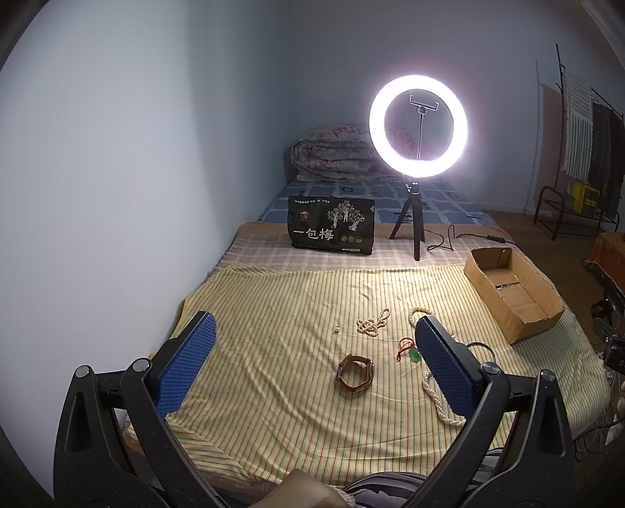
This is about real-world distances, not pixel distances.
est. distance the point at (226, 365) to the point at (500, 330): 0.529 m
the point at (273, 251) depth: 0.676 m
distance camera to the point at (339, 377): 0.324 m
camera-to-point at (226, 365) distance: 0.355 m
measured distance the point at (489, 98) to the point at (299, 445): 2.318 m
the point at (333, 131) or the point at (500, 330) farther away: the point at (333, 131)
Euclidean the point at (333, 131)–the point at (273, 251): 0.893 m
which farther the point at (299, 445) or the point at (489, 98): the point at (489, 98)
